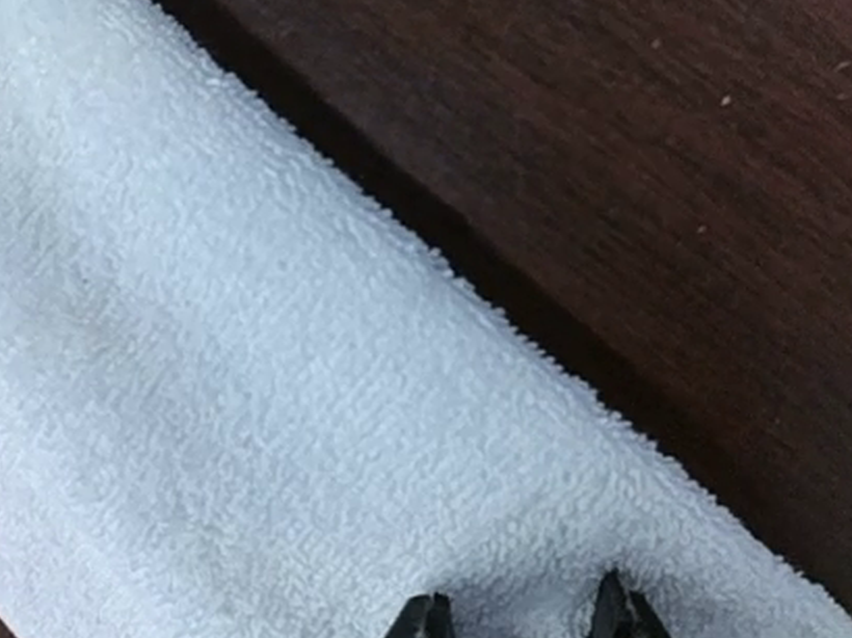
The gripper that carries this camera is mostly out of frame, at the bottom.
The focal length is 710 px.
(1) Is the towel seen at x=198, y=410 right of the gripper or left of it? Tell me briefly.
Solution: Going by the photo, left.
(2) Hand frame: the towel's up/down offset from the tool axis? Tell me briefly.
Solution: The towel is 2.9 cm up.
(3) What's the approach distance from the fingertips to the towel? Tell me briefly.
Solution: About 1.2 cm, forward only.
